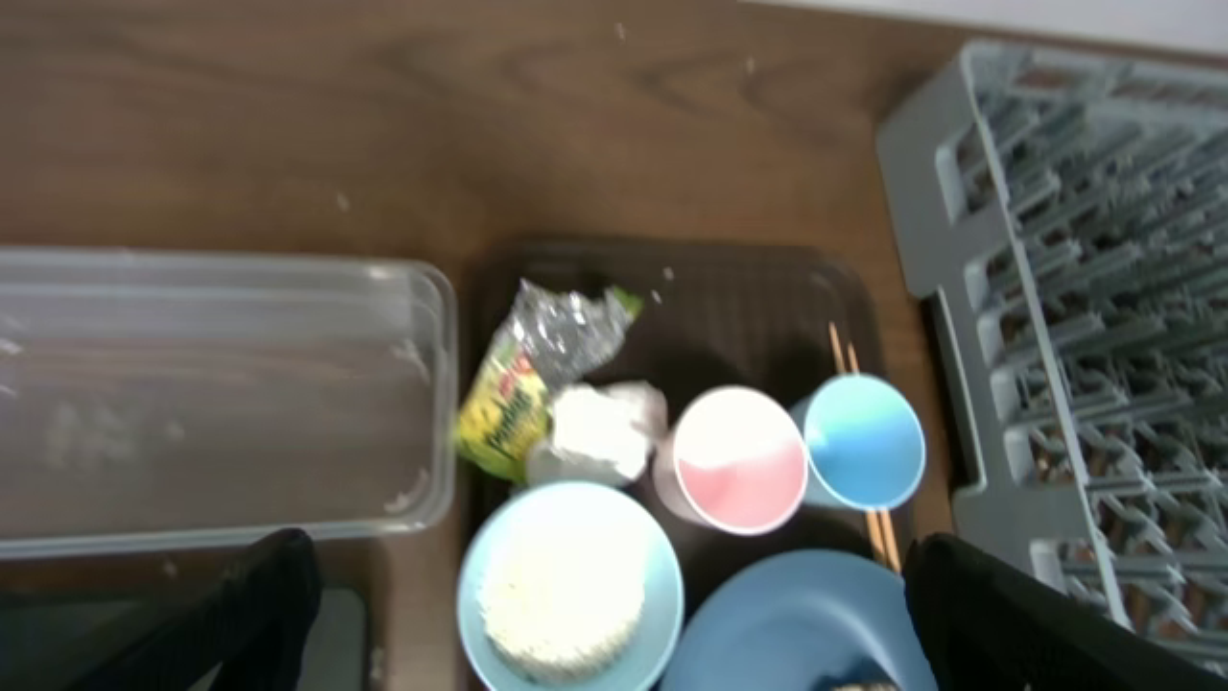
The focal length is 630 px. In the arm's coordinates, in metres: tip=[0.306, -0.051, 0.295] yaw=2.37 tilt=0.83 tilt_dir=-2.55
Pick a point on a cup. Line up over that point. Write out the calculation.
Cup: pixel (732, 467)
Going straight down, the gripper lands at: (508, 571)
Gap right in the image ≈ 0.127 m
Gap up in the image ≈ 0.060 m
Image right, in the arm's axes = (cos(yaw), sin(yaw)) = (cos(2.37), sin(2.37)) = (-0.717, 0.697)
Image up, in the arm's axes = (-sin(yaw), cos(yaw)) = (-0.697, -0.717)
Move = gap right * image right + gap up * image up = 0.127 * (-0.717, 0.697) + 0.060 * (-0.697, -0.717) = (-0.133, 0.045) m
Target = tip + move = (0.306, -0.051) + (-0.133, 0.045) = (0.173, -0.006) m
Length of the move = sqrt((-0.133)^2 + 0.045^2) = 0.140 m
Lined up before the move (within 0.02 m)? 0.140 >= 0.02, so no
